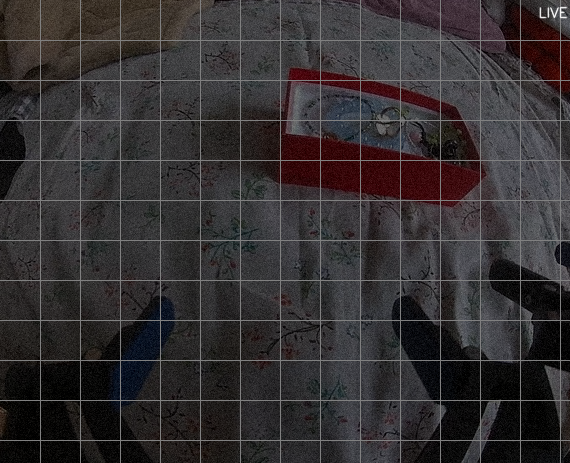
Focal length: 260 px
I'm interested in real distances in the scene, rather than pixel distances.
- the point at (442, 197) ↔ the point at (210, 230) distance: 20.0 cm
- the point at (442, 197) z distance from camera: 20.2 cm
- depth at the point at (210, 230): 19.0 cm
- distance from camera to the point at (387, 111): 21.3 cm
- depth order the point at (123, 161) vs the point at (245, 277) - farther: The point at (123, 161)
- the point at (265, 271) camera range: 18.2 cm
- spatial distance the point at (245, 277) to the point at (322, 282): 5.4 cm
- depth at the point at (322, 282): 18.2 cm
